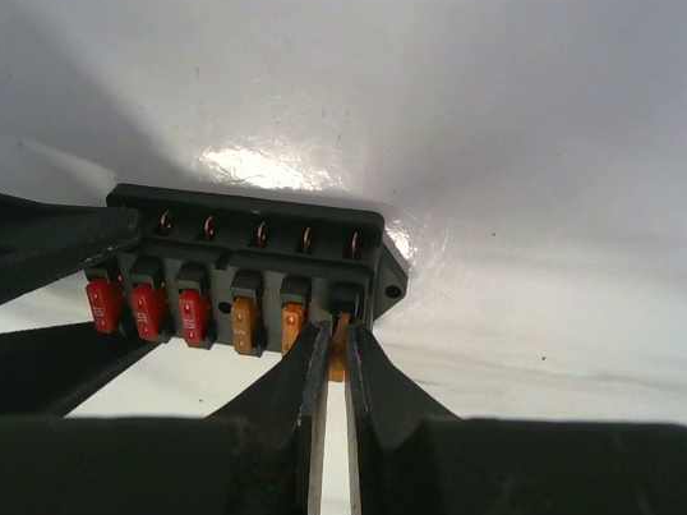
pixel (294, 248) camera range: 0.158 meters
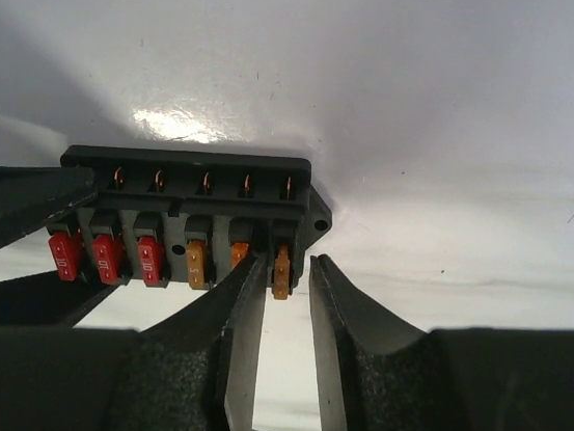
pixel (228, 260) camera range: 0.156 meters
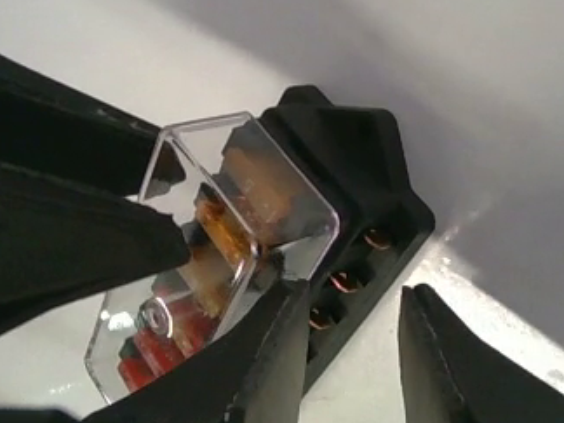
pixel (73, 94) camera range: 0.150 meters
